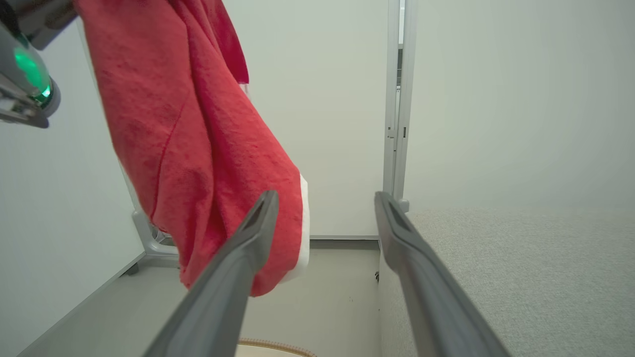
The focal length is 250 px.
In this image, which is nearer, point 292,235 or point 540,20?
point 292,235

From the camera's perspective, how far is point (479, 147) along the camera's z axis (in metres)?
0.800

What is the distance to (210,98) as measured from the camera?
5.63 inches

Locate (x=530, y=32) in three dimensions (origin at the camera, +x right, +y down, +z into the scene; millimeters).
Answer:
(628, -429, 681)

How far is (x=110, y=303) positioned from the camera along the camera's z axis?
31.47 inches

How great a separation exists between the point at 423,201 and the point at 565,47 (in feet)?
2.057

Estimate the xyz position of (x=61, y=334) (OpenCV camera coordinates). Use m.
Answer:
(-0.775, 0.475, 0.687)

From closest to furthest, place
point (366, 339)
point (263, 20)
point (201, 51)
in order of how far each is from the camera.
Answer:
point (201, 51)
point (366, 339)
point (263, 20)

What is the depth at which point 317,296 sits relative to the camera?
785 millimetres

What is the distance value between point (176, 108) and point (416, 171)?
83.5 centimetres

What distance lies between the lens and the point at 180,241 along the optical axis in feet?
0.482

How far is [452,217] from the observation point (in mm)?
515

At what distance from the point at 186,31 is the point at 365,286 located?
2.763ft

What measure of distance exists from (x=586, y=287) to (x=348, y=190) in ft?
2.164

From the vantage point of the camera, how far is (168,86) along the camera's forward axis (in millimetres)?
136

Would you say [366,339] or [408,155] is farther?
[408,155]

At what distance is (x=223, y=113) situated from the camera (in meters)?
0.144

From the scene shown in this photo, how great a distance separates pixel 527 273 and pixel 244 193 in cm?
41.7

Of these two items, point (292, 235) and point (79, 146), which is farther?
point (79, 146)

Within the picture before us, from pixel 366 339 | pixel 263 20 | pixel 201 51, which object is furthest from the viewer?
pixel 263 20

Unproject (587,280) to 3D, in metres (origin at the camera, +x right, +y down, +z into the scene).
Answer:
(0.369, 0.139, 0.310)

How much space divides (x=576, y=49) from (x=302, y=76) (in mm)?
830

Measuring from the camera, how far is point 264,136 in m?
0.154
